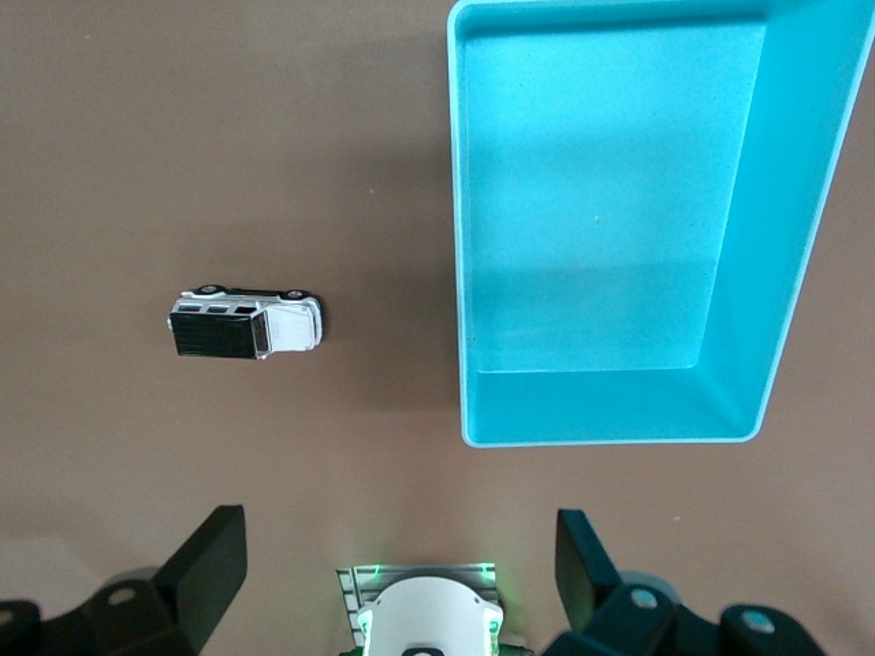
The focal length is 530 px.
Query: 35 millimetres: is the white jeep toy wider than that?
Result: yes
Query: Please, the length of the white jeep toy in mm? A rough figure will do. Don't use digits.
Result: one hundred thirty millimetres
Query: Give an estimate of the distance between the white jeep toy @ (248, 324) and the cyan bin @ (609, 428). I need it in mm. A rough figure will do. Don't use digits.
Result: three hundred fifteen millimetres
